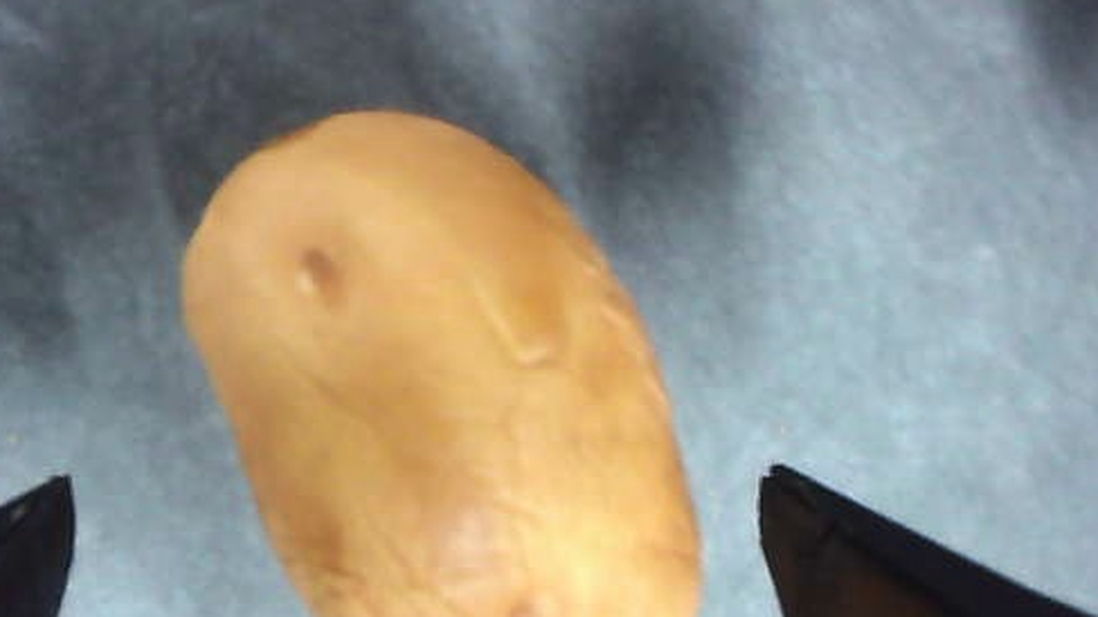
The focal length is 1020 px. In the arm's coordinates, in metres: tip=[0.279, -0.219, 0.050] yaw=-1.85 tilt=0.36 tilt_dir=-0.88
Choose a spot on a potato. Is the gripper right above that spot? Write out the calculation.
Potato: at (448, 435)
Going straight down, the gripper lands at: (419, 505)
Gap right in the picture ≈ 0.001 m
Gap up in the picture ≈ 0.013 m
Picture right, in the arm's axes = (cos(yaw), sin(yaw)) = (cos(-1.85), sin(-1.85)) = (-0.276, -0.961)
Picture up, in the arm's axes = (-sin(yaw), cos(yaw)) = (0.961, -0.276)
Move = gap right × picture right + gap up × picture up = 0.001 × (-0.276, -0.961) + 0.013 × (0.961, -0.276) = (0.012, -0.005) m
New position = tip + move = (0.279, -0.219) + (0.012, -0.005) = (0.291, -0.224) m
Distance to move = √(0.012² + (-0.005)²) = 0.013 m
Lined up (within 0.02 m)? 0.013 < 0.02, so yes
